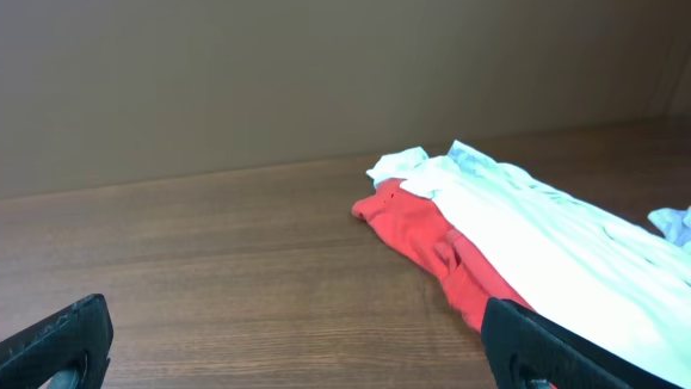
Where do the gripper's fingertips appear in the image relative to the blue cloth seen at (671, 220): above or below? Below
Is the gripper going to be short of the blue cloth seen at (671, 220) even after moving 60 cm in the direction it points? Nope
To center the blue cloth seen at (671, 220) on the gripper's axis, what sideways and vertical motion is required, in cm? 34.0 cm right, 11.7 cm down
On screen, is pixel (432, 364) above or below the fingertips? Below
